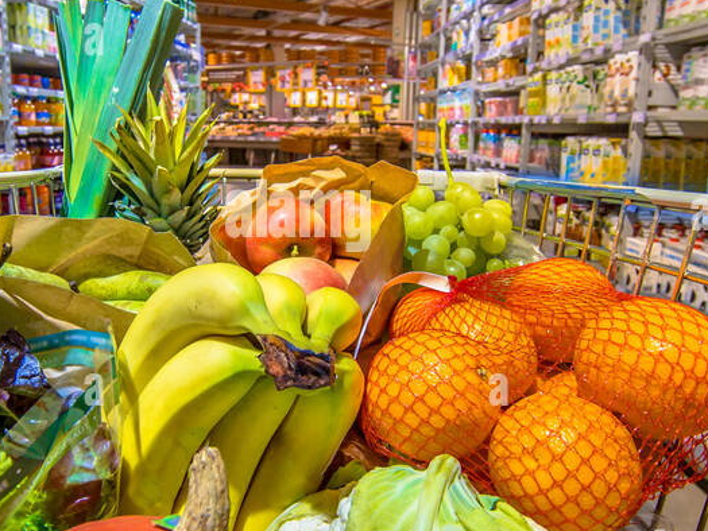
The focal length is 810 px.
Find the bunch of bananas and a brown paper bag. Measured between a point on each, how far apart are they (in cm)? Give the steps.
Bunch of bananas: pixel (233, 390), depth ≈ 41.1 cm
Brown paper bag: pixel (65, 263), depth ≈ 55.0 cm
Difference in the image plane ≈ 14.2 cm
Depth difference = 55.0 - 41.1 = 13.9 cm
Straight-line distance = √(difference in the image plane² + depth difference²) = √(14.2² + 13.9²) = 19.9 cm
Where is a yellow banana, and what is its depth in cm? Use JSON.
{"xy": [302, 450], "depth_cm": 45.6}
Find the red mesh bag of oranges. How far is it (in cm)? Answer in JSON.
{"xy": [553, 392], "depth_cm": 45.0}
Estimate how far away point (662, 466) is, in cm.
47.4
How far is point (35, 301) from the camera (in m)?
0.495
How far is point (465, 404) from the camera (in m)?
0.433
